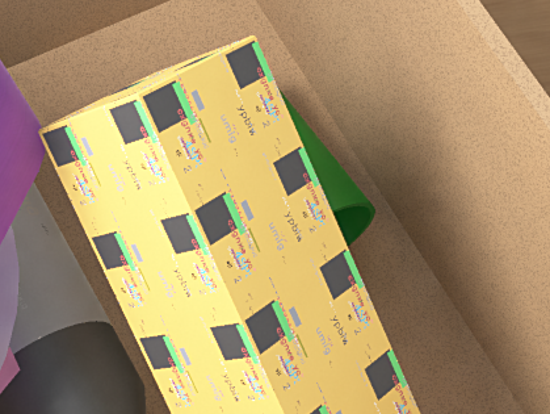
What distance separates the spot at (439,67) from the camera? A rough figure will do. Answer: 0.69m
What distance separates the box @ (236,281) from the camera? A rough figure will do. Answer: 0.57m
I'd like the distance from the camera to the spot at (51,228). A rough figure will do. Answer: 0.75m
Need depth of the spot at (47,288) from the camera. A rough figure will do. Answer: 0.72m
